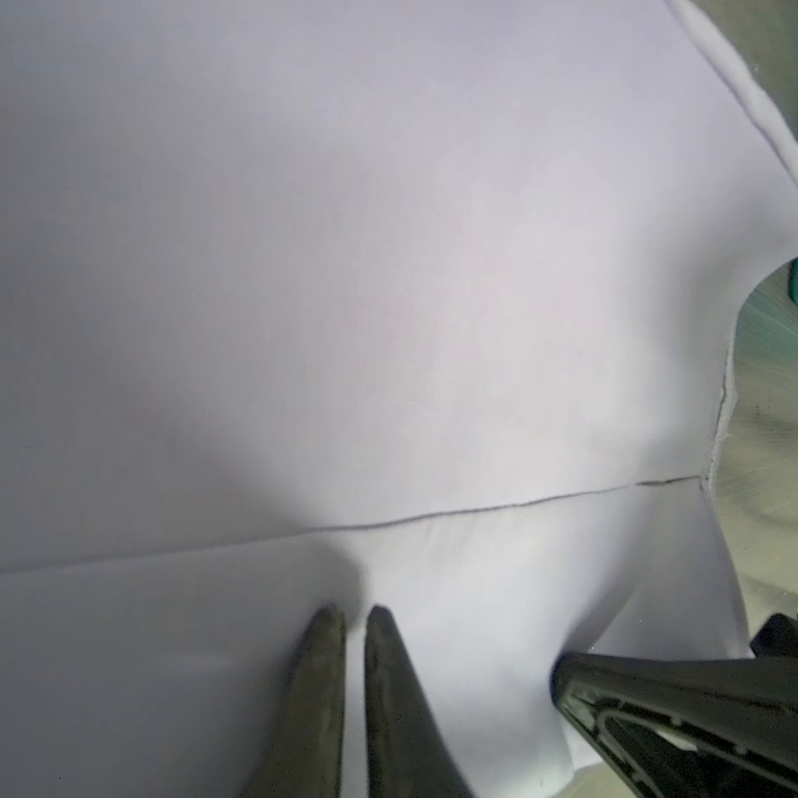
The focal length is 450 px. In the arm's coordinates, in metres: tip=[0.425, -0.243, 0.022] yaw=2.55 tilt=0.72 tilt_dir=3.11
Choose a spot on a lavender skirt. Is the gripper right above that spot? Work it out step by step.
Lavender skirt: pixel (179, 276)
Where the gripper would land: (342, 633)
Offset right in the picture: about -0.031 m
Offset up in the picture: about 0.068 m
Picture right, in the arm's axes = (cos(yaw), sin(yaw)) = (cos(2.55), sin(2.55)) = (-0.830, 0.558)
Picture up, in the arm's axes = (-sin(yaw), cos(yaw)) = (-0.558, -0.830)
Move = offset right * picture right + offset up * picture up = -0.031 * (-0.830, 0.558) + 0.068 * (-0.558, -0.830) = (-0.012, -0.074) m
Target = tip + move = (0.425, -0.243) + (-0.012, -0.074) = (0.413, -0.317) m
Length of the move = sqrt((-0.012)^2 + (-0.074)^2) = 0.075 m
Lined up (within 0.02 m)? 0.075 >= 0.02, so no
